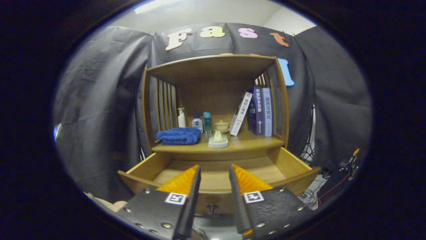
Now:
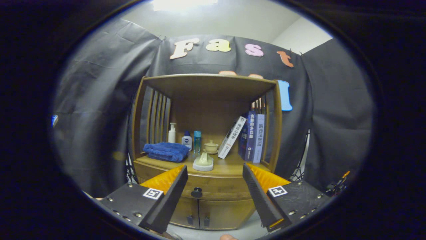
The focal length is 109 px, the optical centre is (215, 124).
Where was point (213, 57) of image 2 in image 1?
[209, 43]
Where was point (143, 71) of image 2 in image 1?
[141, 66]
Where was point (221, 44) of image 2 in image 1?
[214, 31]
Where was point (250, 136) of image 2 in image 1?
[258, 110]
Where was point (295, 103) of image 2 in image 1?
[296, 79]
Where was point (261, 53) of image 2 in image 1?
[255, 35]
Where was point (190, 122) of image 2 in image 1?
[198, 105]
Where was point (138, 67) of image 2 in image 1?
[135, 63]
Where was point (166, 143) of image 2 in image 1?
[177, 128]
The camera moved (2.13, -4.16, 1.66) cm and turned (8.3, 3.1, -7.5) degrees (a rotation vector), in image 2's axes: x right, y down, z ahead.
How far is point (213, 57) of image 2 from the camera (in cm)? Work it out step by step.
Same point in image 1: (209, 43)
Lens distortion: too large to triangulate
Estimated depth: about 77.8 cm
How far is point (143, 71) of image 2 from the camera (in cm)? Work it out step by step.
Same point in image 1: (141, 66)
Lens distortion: too large to triangulate
Estimated depth: about 70.0 cm
